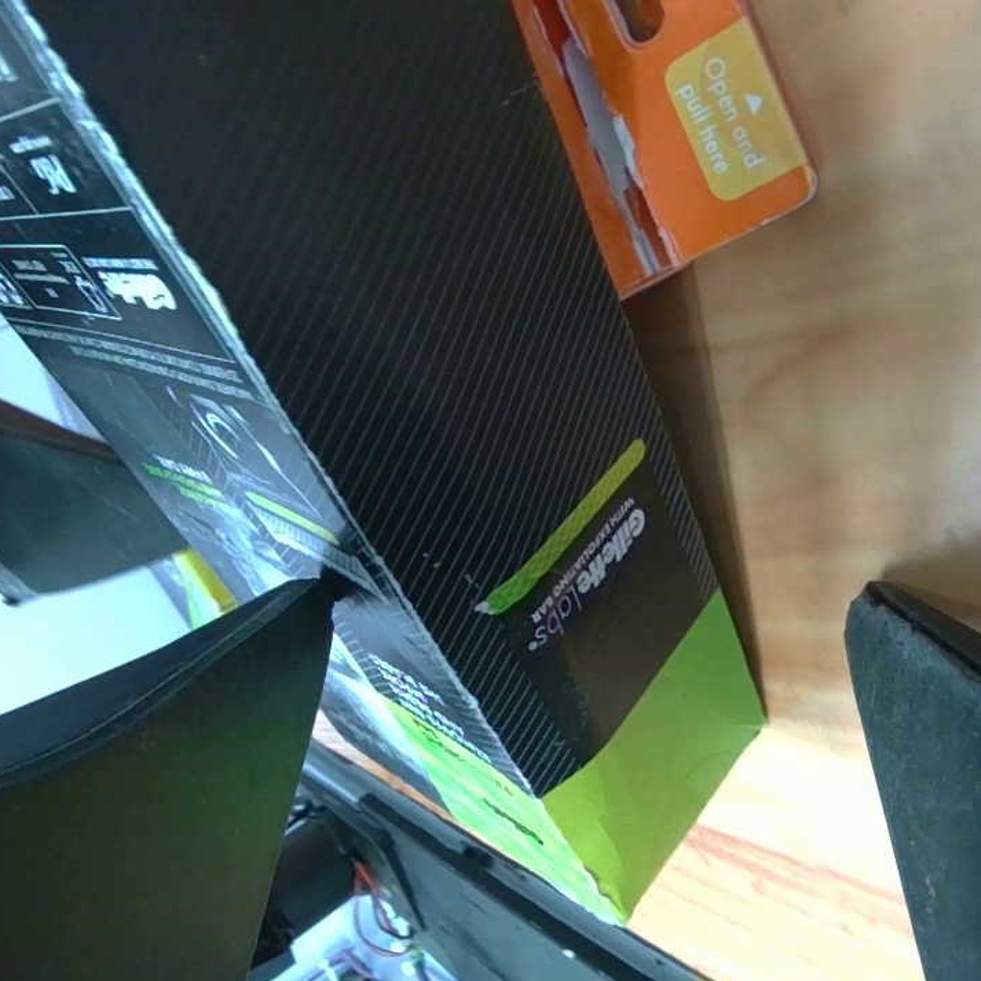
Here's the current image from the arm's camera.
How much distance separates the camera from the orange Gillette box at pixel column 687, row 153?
~0.131 m

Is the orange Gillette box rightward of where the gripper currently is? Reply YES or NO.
YES

